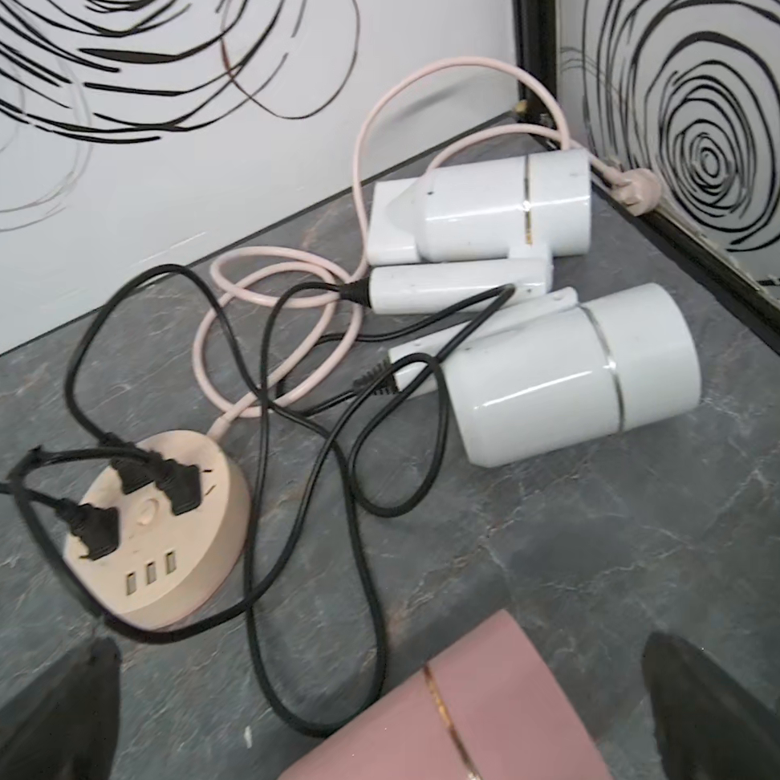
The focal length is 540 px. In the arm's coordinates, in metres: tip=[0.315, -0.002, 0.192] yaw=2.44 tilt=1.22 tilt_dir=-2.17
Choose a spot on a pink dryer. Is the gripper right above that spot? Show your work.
Pink dryer: at (446, 745)
Spot straight below the gripper: (474, 767)
Offset right in the image ≈ -0.009 m
Offset up in the image ≈ 0.006 m
Image right, in the arm's axes = (cos(yaw), sin(yaw)) = (cos(2.44), sin(2.44)) = (-0.764, 0.645)
Image up, in the arm's axes = (-sin(yaw), cos(yaw)) = (-0.645, -0.764)
Move = offset right × image right + offset up × image up = -0.009 × (-0.764, 0.645) + 0.006 × (-0.645, -0.764) = (0.003, -0.010) m
New position = tip + move = (0.315, -0.002) + (0.003, -0.010) = (0.318, -0.012) m
Distance to move = √(0.003² + (-0.010)²) = 0.010 m
Lined up (within 0.02 m)? 0.010 < 0.02, so yes
